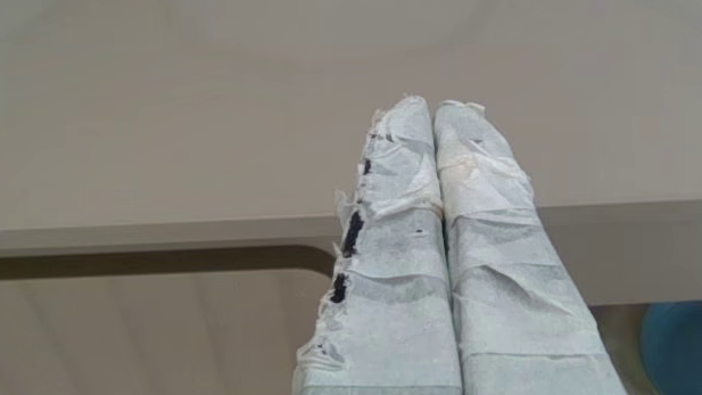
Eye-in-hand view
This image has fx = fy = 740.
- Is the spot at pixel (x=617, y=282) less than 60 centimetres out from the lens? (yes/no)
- Yes.
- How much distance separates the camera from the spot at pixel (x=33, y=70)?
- 44.8 centimetres.
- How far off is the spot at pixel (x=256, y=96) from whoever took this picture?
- 42.3 centimetres.
